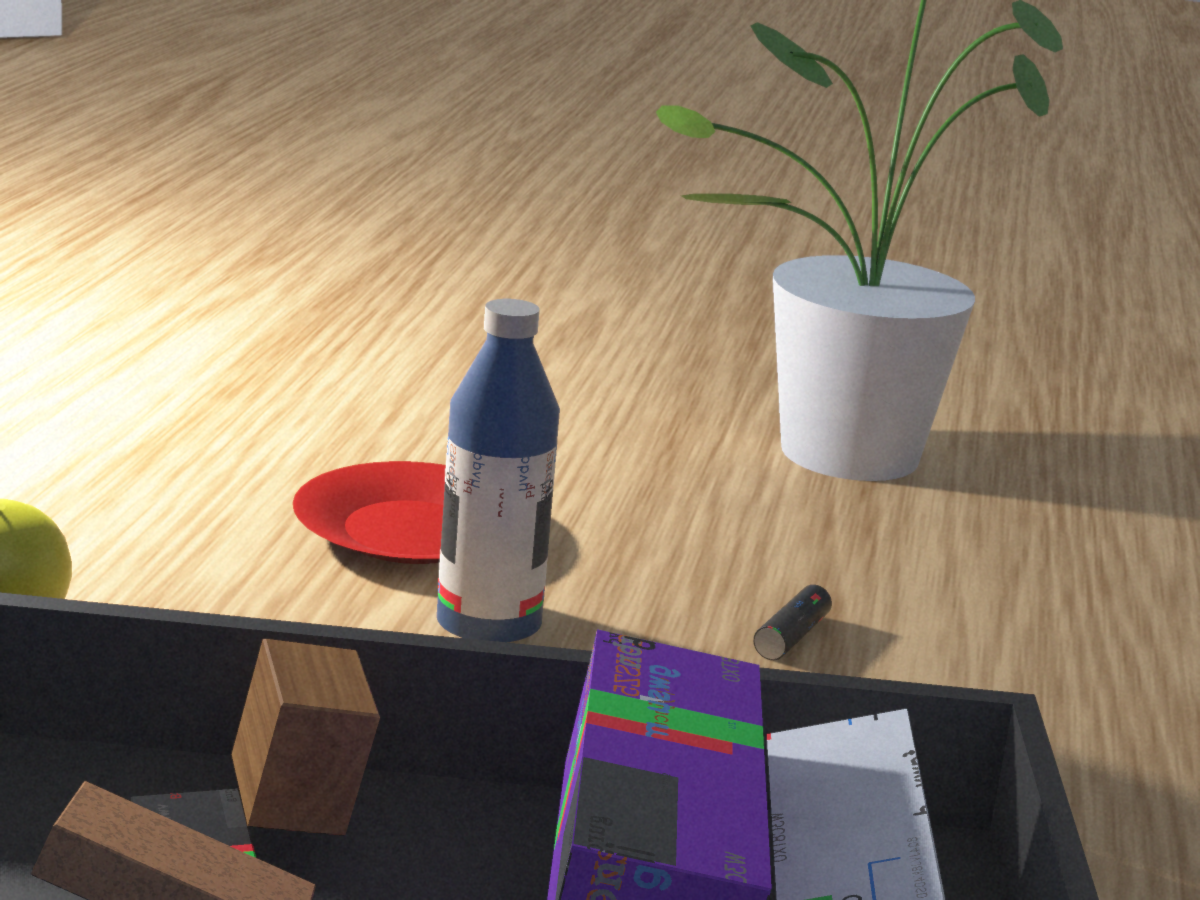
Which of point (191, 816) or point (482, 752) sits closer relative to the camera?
point (191, 816)

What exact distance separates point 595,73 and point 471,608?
1.610 meters

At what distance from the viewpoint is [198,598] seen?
1205 millimetres

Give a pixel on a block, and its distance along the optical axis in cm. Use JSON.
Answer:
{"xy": [304, 738], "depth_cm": 90.8}

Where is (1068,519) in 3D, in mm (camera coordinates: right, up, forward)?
(322, -48, 1430)

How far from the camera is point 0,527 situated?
110.7 centimetres

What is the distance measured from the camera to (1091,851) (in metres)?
1.034

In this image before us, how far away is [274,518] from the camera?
131.8 centimetres

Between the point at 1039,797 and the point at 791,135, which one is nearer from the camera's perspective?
the point at 1039,797

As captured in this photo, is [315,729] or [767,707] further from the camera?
[767,707]

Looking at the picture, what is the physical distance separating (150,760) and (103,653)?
0.192 ft

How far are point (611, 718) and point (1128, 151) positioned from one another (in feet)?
6.054

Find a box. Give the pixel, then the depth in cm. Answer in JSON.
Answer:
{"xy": [664, 779], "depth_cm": 82.2}

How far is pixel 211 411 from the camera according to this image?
1.478 m

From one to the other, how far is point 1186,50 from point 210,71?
1.573 metres

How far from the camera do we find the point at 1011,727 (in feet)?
3.312

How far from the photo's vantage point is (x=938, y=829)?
3.395 ft

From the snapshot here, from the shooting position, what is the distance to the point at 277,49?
2.648 m

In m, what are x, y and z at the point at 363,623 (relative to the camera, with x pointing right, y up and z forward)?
(-0.136, -0.100, 1.194)
